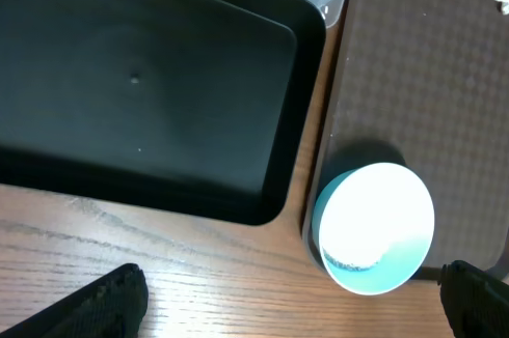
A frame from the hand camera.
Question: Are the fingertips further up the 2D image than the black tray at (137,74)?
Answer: no

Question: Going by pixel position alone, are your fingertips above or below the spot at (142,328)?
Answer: above

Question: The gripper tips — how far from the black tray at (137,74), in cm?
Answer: 23.2 centimetres

